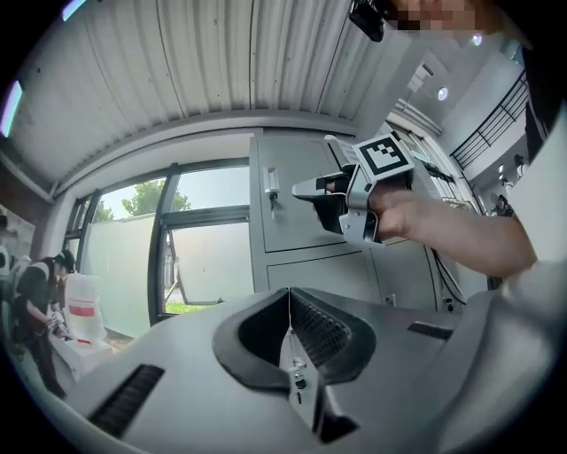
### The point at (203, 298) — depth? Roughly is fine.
41 in

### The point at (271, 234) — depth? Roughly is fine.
13 in

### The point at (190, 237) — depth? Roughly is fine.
42 in

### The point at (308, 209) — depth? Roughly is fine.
14 in

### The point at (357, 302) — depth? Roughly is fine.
3 in

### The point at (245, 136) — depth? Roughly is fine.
45 in

